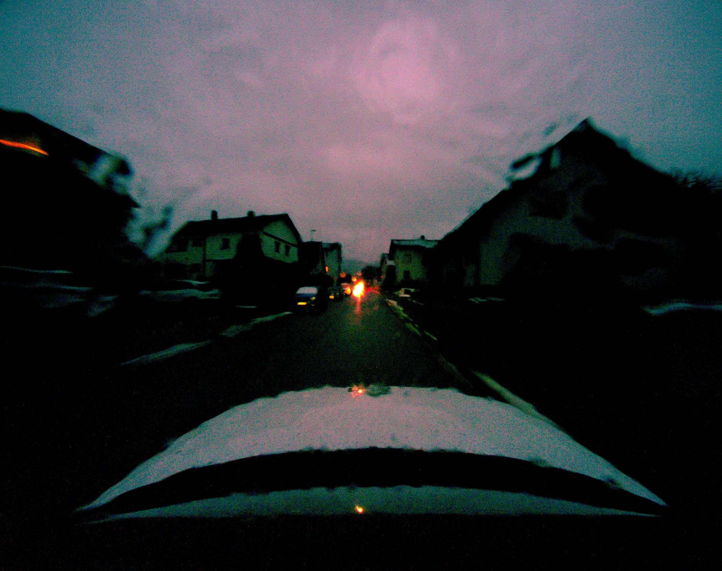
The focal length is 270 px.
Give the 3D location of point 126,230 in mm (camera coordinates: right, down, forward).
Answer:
(-13927, -3028, 15678)

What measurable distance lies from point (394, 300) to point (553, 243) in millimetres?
11810

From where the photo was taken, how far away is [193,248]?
2865cm

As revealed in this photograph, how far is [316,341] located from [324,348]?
0.90m

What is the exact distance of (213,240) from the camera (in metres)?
27.9

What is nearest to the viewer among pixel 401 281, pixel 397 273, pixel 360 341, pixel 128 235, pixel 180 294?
pixel 360 341

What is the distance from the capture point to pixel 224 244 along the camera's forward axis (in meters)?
27.6

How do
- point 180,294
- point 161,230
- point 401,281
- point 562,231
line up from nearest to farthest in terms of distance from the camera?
point 180,294, point 562,231, point 161,230, point 401,281

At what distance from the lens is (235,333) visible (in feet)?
29.2

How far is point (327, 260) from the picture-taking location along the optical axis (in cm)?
5469

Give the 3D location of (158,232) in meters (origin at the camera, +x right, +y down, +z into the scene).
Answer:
(-22.51, -5.56, 29.33)

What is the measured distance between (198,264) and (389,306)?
857 inches

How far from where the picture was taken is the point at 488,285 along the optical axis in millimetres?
14090

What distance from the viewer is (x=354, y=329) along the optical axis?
365 inches

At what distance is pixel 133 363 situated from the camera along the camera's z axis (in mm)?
5526

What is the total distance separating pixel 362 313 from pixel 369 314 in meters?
0.62

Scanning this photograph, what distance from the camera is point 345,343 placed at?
7201mm

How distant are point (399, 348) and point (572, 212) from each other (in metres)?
13.8

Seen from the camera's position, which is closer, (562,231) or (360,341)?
(360,341)

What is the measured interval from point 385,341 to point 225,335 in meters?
5.17

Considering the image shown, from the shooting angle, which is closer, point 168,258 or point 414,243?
point 168,258

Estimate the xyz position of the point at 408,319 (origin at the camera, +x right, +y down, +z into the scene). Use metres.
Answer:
(1.76, 1.49, 11.31)

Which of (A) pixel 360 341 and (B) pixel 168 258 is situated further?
(B) pixel 168 258
